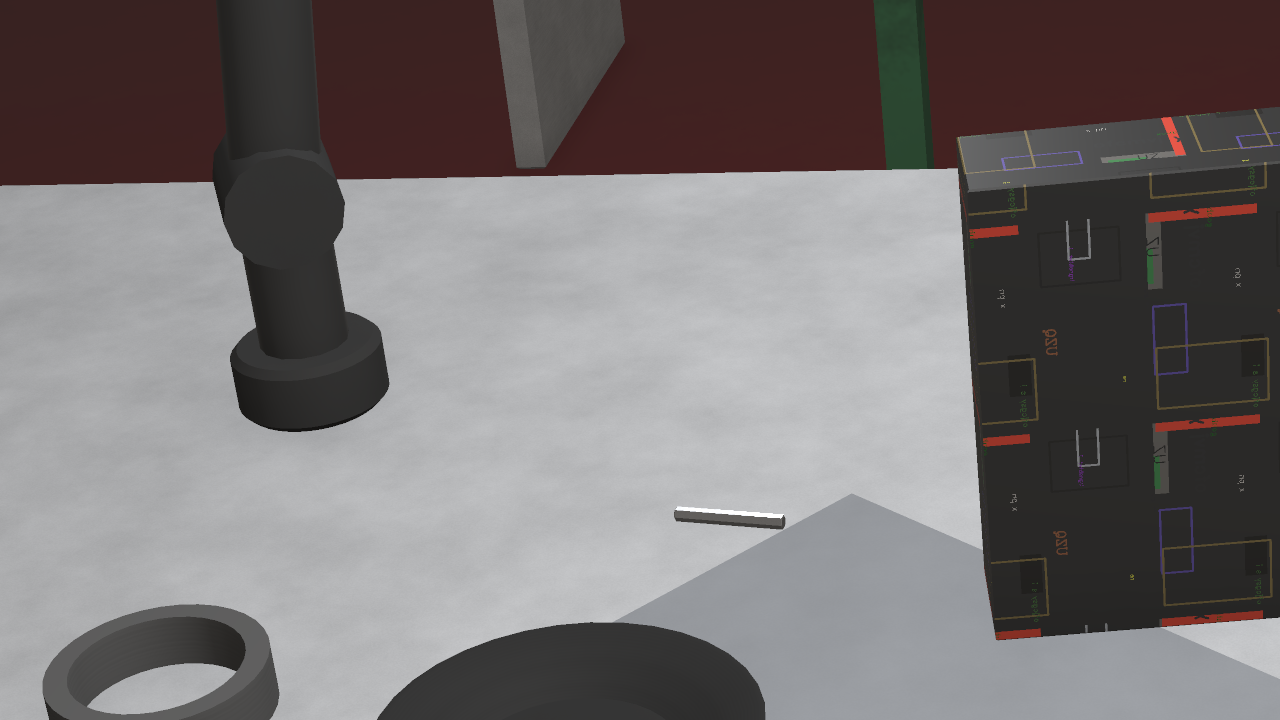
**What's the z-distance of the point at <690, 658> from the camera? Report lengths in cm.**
approximately 114.5 cm

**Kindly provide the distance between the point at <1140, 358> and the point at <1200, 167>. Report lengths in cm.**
approximately 8.3 cm

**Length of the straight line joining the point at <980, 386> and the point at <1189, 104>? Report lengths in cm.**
approximately 275.1 cm

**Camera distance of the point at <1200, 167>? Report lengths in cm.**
approximately 106.6 cm

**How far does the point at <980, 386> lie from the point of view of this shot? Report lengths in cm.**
approximately 110.8 cm

